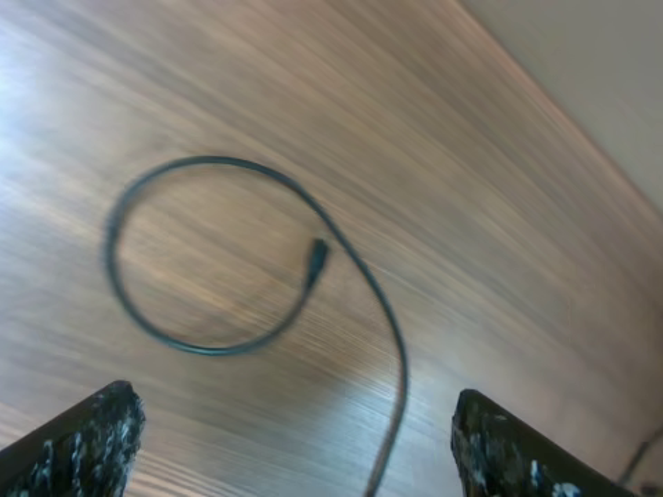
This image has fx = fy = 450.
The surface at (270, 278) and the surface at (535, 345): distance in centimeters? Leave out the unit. 33.9
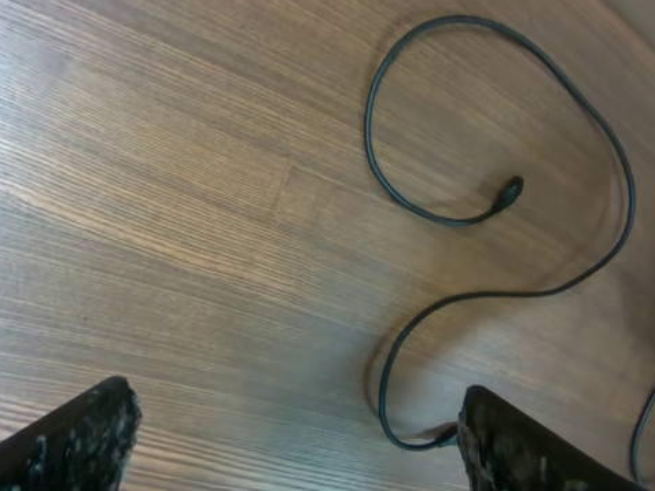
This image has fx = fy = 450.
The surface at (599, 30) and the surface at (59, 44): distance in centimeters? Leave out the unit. 48.5
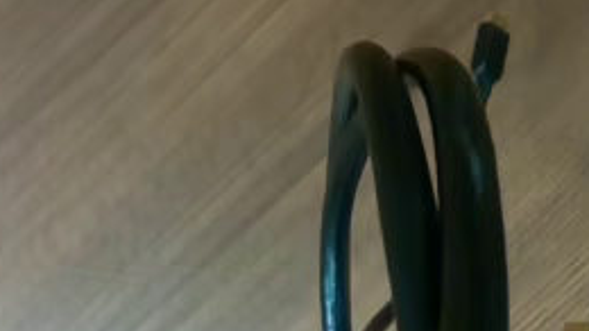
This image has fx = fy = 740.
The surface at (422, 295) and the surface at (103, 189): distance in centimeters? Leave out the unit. 34.0
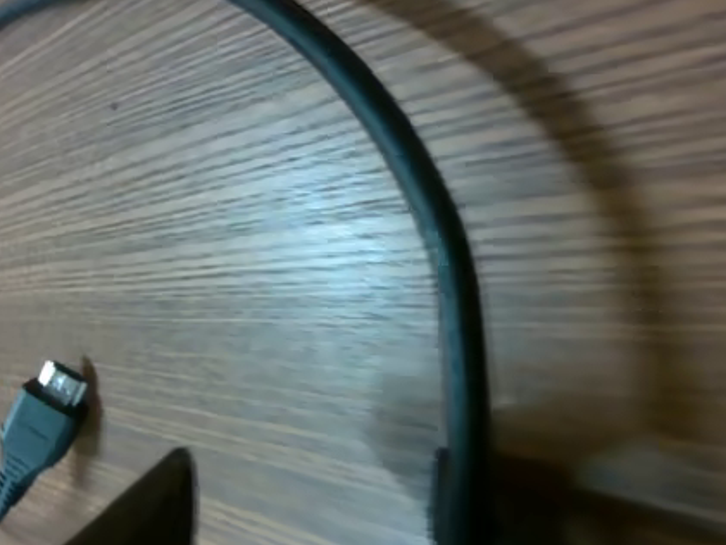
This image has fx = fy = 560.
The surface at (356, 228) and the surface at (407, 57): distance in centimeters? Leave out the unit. 3.2
